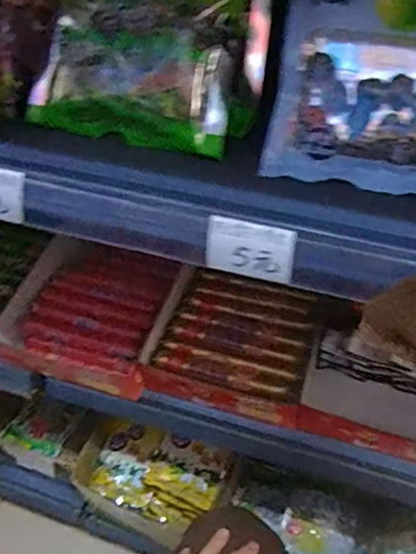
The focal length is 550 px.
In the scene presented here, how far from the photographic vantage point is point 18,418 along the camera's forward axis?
103.2cm

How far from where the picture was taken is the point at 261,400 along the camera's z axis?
2.112 ft

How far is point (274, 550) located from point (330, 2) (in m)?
0.59

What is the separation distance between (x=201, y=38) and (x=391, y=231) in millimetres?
202

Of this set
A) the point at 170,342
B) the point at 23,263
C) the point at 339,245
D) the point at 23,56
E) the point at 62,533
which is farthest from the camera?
the point at 62,533

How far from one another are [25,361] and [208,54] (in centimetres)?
48.4

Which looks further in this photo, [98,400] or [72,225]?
[98,400]

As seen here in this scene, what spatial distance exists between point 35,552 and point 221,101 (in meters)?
1.01

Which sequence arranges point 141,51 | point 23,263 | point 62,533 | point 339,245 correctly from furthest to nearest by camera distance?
point 62,533 > point 23,263 > point 141,51 > point 339,245

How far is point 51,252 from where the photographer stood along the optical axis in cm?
76.6

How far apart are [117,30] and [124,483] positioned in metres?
0.71

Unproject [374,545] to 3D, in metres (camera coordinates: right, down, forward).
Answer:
(0.260, 0.417, 0.856)

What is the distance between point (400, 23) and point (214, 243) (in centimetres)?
21.4

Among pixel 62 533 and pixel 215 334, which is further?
pixel 62 533

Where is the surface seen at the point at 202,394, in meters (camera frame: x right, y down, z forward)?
(-0.005, 0.139, 0.664)

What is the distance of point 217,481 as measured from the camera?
86.7 centimetres

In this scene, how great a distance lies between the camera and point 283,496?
91.2 cm

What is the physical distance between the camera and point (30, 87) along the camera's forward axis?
47.3 cm

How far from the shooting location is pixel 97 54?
1.405 ft

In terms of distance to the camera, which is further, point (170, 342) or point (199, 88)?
point (170, 342)

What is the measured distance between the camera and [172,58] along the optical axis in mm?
408

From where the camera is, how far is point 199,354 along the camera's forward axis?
2.231 feet

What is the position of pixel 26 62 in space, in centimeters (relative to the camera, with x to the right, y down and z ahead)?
(-15.6, -18.5, 47.8)
